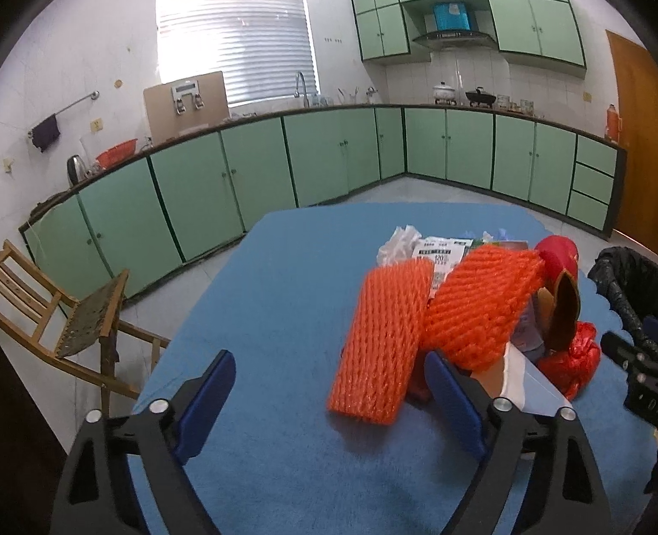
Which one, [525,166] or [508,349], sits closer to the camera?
[508,349]

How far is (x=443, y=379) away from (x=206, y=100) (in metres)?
1.810

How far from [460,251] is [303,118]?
1.682 metres

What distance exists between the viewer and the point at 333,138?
5.763ft

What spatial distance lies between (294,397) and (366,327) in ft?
0.271

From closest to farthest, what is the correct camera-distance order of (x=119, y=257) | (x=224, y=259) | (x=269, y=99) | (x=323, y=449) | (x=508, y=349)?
1. (x=508, y=349)
2. (x=323, y=449)
3. (x=119, y=257)
4. (x=224, y=259)
5. (x=269, y=99)

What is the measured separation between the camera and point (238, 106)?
5.428 feet

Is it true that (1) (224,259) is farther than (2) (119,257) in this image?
Yes

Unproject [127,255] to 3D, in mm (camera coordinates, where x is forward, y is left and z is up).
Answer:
(1124, 1112, 79)

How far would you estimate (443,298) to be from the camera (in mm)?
159

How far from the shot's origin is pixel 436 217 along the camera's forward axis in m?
0.433

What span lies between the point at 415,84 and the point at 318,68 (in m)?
1.114

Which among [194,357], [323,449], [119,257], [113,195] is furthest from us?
[119,257]

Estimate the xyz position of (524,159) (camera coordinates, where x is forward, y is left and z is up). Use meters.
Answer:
(1.476, -1.515, 0.860)

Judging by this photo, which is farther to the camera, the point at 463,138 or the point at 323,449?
the point at 463,138

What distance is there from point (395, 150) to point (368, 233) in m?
2.218

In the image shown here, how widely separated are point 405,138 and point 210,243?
6.603ft

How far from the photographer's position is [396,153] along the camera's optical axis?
227.3 cm

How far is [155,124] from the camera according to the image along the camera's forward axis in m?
1.127

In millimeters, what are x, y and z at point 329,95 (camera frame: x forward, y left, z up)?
(2118, -3, 1656)

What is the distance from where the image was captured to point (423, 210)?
463 millimetres

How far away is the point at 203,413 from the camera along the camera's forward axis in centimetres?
7.2

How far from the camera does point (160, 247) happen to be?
1.259m
